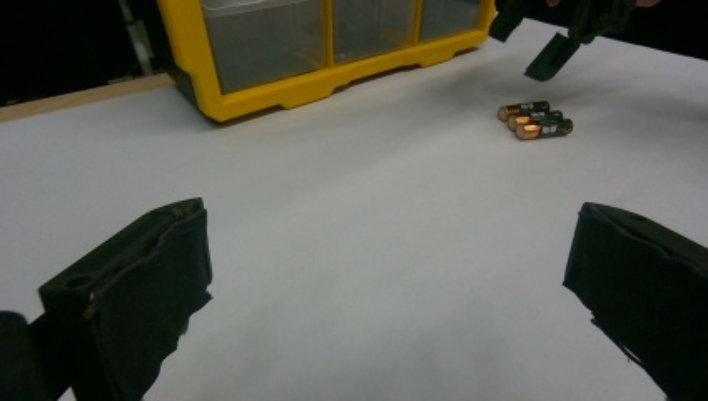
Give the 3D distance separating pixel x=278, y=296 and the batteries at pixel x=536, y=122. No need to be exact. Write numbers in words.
ten inches
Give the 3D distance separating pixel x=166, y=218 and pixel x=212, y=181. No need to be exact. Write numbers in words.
eight inches
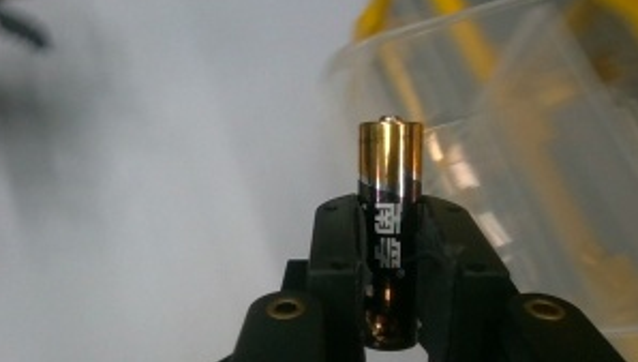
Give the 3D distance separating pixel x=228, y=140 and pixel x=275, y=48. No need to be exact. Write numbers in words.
four inches
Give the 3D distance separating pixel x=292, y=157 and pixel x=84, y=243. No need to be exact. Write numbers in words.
eight inches
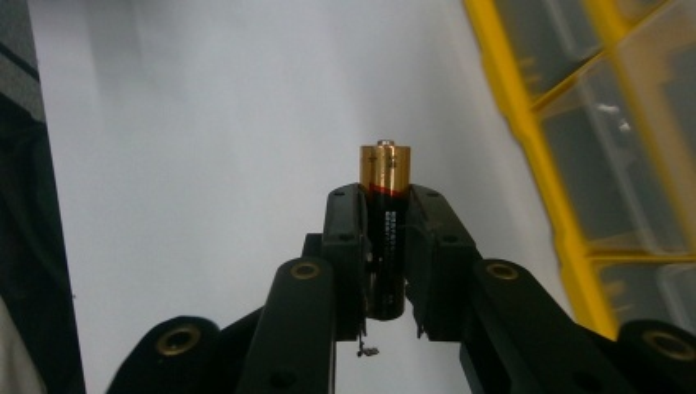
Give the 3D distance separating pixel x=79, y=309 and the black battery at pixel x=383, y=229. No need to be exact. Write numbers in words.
eleven inches
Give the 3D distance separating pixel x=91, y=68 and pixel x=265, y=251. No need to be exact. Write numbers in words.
nine inches
